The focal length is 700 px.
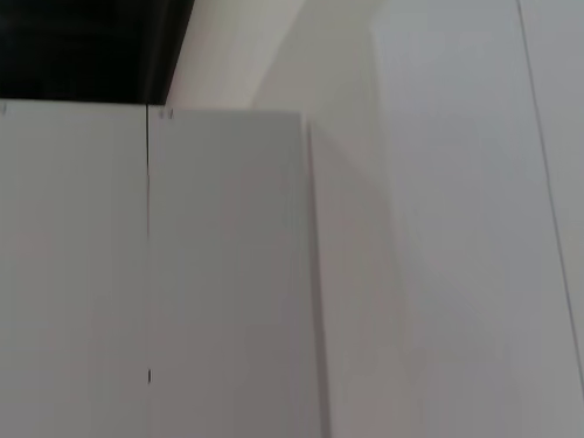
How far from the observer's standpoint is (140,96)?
4.467m

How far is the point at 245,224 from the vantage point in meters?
1.598

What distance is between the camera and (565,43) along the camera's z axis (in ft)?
2.557

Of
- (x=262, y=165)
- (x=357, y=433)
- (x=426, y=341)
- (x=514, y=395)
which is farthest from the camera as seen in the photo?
(x=262, y=165)

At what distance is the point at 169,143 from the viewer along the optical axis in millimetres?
1641

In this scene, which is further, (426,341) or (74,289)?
(74,289)

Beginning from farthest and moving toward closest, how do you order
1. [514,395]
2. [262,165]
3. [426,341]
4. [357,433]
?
[262,165]
[357,433]
[426,341]
[514,395]

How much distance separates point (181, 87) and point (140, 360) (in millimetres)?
2544

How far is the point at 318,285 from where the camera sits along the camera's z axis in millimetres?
1556

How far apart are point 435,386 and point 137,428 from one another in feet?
2.164

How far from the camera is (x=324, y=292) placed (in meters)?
1.523

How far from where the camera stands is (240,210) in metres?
1.608

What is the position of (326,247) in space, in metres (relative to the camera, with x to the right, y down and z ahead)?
(0.074, 0.060, 1.513)

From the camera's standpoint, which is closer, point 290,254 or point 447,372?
point 447,372

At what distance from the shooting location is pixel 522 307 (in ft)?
2.756

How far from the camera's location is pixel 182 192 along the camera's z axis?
160.2cm

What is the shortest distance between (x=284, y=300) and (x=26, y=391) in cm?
55.6

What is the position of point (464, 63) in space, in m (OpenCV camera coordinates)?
(0.235, -0.212, 0.981)

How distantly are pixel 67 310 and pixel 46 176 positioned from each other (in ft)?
1.007

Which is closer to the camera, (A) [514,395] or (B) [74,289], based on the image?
(A) [514,395]

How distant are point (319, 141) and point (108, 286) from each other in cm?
55.7

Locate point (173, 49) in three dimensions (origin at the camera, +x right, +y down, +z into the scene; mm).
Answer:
(-639, -912, 3847)

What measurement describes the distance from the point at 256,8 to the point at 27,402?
52.11 inches
